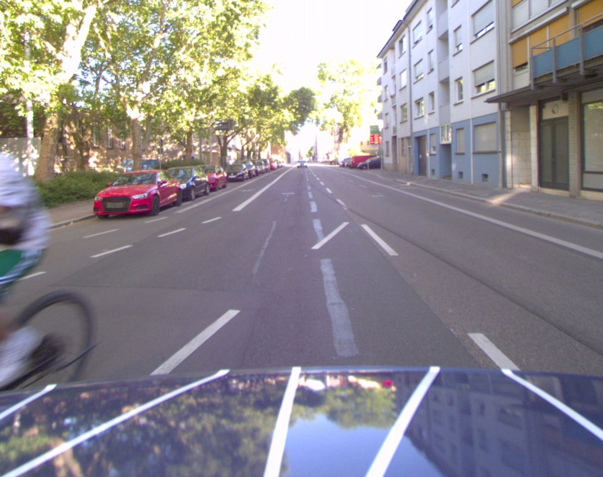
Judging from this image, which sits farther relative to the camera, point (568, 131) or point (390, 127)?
point (390, 127)

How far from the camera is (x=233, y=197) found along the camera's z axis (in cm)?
1900

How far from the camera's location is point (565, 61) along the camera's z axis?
10.6 metres

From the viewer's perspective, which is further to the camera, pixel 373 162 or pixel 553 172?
pixel 373 162

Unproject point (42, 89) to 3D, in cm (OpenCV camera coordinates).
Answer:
(-808, -463, 1202)

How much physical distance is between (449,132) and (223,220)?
56.8ft

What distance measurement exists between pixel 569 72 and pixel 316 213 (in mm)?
8056

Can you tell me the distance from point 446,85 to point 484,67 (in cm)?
654

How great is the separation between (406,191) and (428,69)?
11.8 meters

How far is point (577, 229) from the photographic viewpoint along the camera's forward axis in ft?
31.6

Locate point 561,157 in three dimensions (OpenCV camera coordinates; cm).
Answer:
(877, -276, 1362)

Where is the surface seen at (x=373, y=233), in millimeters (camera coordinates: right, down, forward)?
(1599, -168, 9238)

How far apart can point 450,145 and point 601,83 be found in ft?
47.0

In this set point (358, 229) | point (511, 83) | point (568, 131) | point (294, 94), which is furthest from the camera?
point (294, 94)

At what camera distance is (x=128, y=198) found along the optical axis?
11.8 m

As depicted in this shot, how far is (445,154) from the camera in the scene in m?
25.6

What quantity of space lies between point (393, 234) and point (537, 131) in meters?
9.47

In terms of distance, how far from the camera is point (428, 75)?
87.2 ft

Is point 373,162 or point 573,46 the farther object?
point 373,162

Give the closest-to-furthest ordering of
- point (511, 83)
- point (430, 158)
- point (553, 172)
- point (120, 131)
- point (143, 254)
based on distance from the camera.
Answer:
point (143, 254) → point (553, 172) → point (511, 83) → point (430, 158) → point (120, 131)

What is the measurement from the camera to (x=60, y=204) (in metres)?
14.5

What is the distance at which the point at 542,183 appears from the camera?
1498cm

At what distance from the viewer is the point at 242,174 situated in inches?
1232
